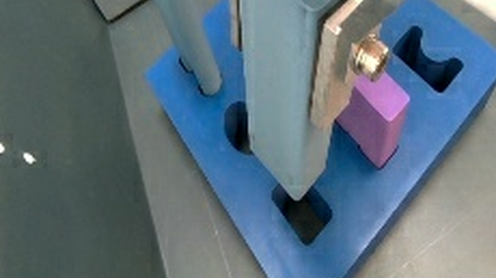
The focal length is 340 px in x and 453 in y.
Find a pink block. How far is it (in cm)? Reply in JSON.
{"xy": [374, 117], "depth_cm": 22.5}
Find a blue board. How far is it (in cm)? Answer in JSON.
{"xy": [365, 201], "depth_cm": 25.0}
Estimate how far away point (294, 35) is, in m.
0.124
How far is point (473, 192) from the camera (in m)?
0.286
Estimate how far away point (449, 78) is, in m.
0.297
